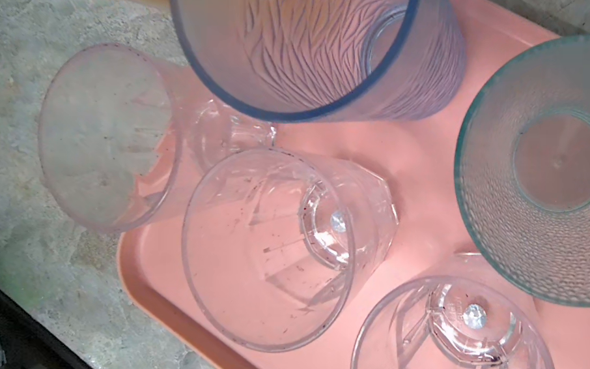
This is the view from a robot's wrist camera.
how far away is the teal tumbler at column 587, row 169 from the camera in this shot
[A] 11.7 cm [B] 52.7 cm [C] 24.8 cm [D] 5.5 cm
[A] 11.7 cm
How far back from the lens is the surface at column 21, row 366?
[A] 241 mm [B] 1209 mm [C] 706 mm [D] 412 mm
[D] 412 mm
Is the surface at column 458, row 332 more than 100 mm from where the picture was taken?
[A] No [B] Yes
[B] Yes
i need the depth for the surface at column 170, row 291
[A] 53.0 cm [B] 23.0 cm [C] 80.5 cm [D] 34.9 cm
[D] 34.9 cm
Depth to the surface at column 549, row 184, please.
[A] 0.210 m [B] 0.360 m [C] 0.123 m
[C] 0.123 m
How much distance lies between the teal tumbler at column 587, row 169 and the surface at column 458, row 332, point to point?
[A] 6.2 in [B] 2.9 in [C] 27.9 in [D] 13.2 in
[A] 6.2 in
